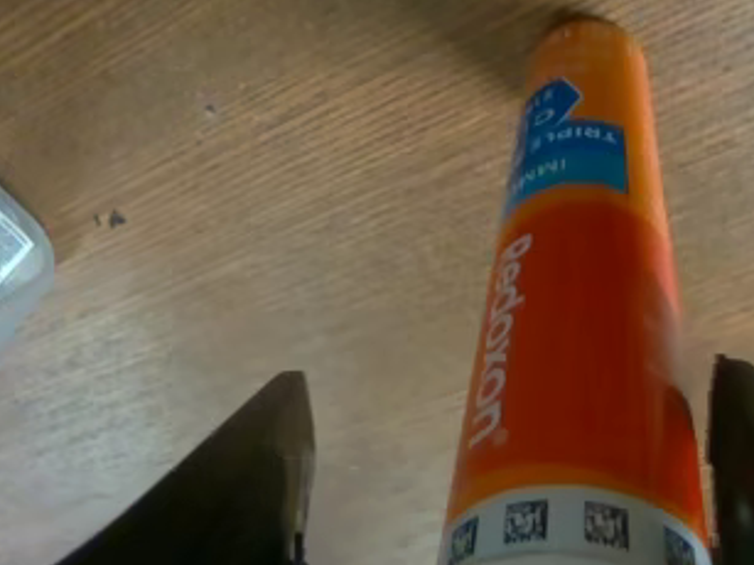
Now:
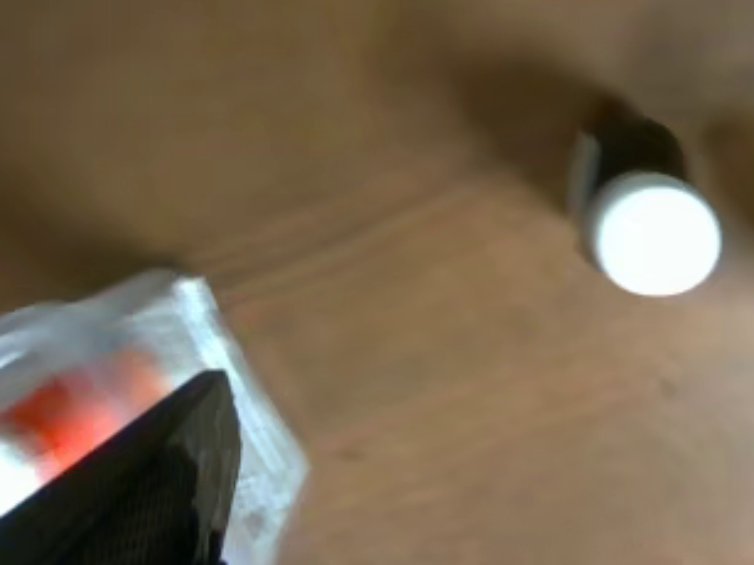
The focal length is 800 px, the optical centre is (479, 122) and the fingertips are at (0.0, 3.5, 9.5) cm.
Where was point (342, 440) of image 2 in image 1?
[101, 198]
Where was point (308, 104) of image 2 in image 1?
out of view
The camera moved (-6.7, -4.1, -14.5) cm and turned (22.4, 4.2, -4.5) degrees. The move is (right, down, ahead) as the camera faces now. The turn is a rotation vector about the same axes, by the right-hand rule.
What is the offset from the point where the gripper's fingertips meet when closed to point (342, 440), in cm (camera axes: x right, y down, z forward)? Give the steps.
Same point in image 1: (101, 198)
Lens distortion: small
Without the rotation = (101, 198) rotated by (-22.4, -4.2, 4.5) degrees = (-45, 515)
Parallax in x = -45 − 342 = -387 px
Pixels from centre = -45 − 479 = -524 px
Depth = (focal length × move right − pixels from centre × move ahead) ÷ parallax = (800 × (-6.7) − (-524) × (-14.5)) ÷ (-387) = (-5360 − 7598) ÷ (-387) = -12958 ÷ (-387) = 33.5 cm
Right of the camera ≈ -5.8 cm
Down from the camera ≈ 13.5 cm
From the fingertips = (right, down, depth) − fingertips = (-5.8, 13.5, 33.5) − (0.0, 3.5, 9.5) = (-5.8, 10.0, 24.0) cm
Would the fingertips close on that exact spot? no
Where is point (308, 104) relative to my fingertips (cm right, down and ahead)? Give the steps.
Same point in image 1: out of view, so can't triangulate
Depth ≈ 32.2 cm
Right of the camera = (x − centre x) × depth ÷ focal length = (308 − 479) × 32.2 ÷ 800 = -6.9 cm
Down from the camera = (y − centre y) × depth ÷ focal length = (104 − 122) × 32.2 ÷ 800 = -0.7 cm
From the fingertips = (right, down, depth) − fingertips = (-6.9, -0.7, 32.2) − (0.0, 3.5, 9.5) = (-6.9, -4.2, 22.7) cm
Would the fingertips close on that exact spot? no
